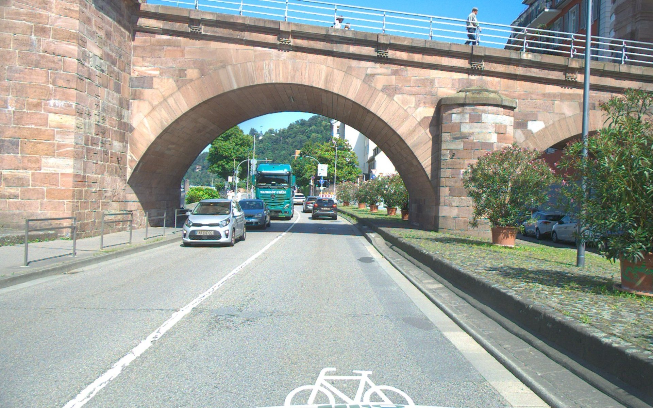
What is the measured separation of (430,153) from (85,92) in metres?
12.1

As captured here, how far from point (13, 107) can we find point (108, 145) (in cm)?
359

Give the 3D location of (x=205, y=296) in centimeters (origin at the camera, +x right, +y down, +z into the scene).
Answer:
(-195, 142, 849)

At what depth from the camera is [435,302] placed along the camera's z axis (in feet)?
27.6

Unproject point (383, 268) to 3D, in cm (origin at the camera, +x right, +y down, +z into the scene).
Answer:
(120, 151, 1287)

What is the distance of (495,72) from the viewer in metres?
20.6

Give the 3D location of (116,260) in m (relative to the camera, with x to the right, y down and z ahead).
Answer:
(-5.33, 1.40, 13.57)

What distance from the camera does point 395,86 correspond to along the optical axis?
2072cm

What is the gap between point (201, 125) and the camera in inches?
933

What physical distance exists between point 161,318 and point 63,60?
1214cm

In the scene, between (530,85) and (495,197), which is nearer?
(495,197)

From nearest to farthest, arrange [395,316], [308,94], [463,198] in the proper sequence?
1. [395,316]
2. [463,198]
3. [308,94]

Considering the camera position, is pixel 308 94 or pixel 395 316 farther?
pixel 308 94

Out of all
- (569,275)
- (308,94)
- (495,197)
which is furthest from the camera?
(308,94)

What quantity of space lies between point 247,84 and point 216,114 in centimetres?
324

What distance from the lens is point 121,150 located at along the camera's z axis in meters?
20.1

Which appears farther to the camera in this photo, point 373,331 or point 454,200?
point 454,200

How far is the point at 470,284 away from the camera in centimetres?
857

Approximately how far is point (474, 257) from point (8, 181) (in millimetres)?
13011

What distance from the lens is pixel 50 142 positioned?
52.7 ft

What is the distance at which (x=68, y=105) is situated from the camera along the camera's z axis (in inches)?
641

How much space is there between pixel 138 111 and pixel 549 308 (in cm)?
1830

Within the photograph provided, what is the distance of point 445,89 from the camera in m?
20.7
